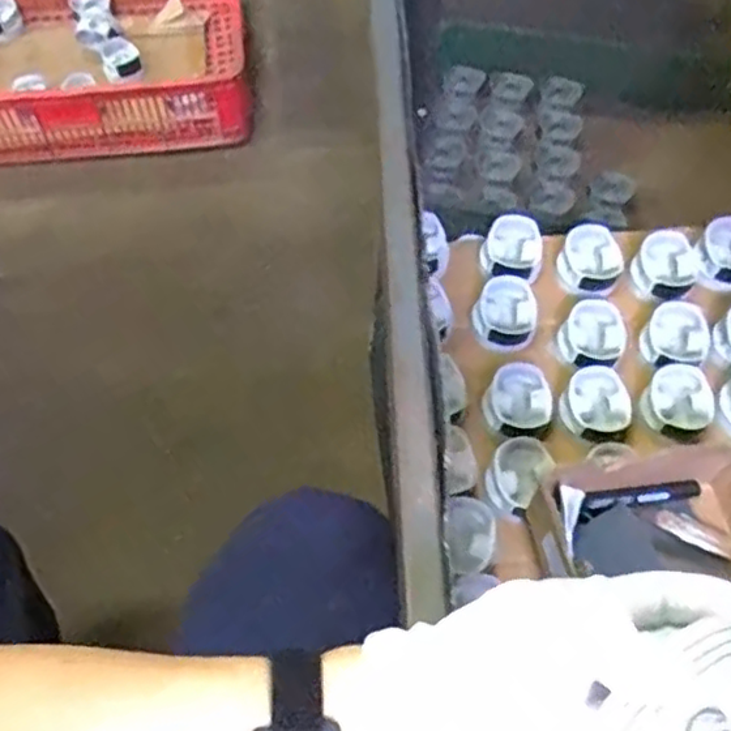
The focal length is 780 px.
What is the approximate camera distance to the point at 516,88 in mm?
1401

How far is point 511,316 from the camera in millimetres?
870

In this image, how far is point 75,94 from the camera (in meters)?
1.298

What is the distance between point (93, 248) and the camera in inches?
50.24

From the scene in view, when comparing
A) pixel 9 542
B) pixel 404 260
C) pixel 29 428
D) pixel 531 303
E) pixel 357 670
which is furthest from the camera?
pixel 29 428

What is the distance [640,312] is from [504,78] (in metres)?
0.675

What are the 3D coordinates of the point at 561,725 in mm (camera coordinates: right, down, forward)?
(83, 152, 327)

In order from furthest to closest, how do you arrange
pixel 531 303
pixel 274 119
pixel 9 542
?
pixel 274 119 > pixel 531 303 > pixel 9 542

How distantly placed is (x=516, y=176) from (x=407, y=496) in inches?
40.33

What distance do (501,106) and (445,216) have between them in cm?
21.6

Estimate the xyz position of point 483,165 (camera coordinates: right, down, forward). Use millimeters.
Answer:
(202, -342, 1327)

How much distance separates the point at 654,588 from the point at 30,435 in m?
1.059

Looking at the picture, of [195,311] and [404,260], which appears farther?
[195,311]

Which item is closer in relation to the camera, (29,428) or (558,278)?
(558,278)

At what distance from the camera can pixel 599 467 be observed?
71.0 centimetres

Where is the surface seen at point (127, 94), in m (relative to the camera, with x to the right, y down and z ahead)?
(-0.389, -0.442, 1.267)

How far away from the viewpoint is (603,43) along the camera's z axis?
142.3 centimetres

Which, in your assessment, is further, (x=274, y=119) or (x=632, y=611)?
(x=274, y=119)

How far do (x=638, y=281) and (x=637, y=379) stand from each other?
130mm

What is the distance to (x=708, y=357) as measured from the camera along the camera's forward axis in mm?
864

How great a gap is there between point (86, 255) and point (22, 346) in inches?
7.17

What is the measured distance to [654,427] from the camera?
0.834 meters

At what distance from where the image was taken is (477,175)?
4.367 feet
